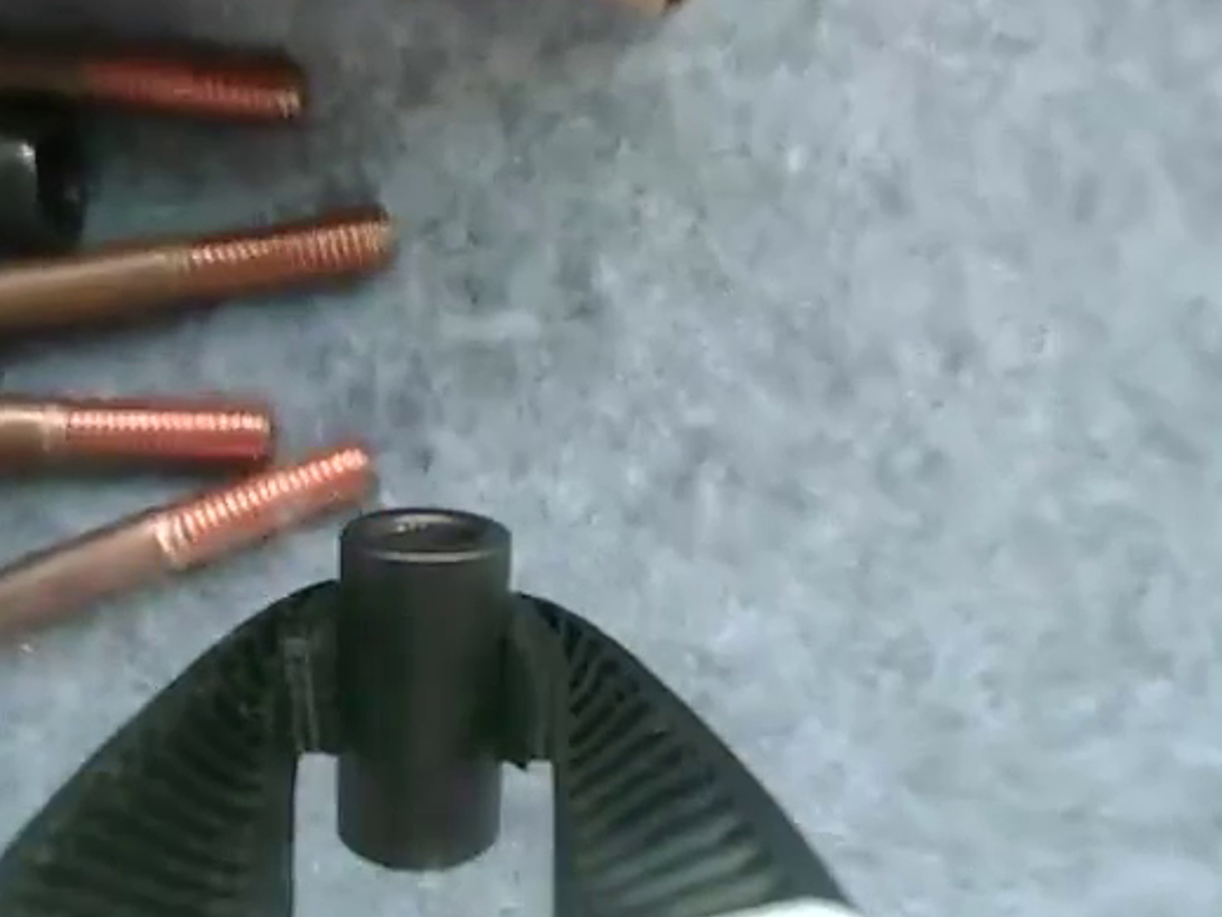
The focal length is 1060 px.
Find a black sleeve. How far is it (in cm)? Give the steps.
Position in the image: (421, 713)
Edge pixels: (426, 509), (426, 868)
Size in the image = 868 − 509 = 359 px
Actual size ≈ 3.9 cm
Distance from the camera = focal length × actual size ÷ size in the image = 1060 × 3.9 ÷ 359 = 11.5 cm
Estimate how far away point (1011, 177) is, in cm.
15.3
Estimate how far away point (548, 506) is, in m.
0.156
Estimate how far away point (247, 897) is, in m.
0.083
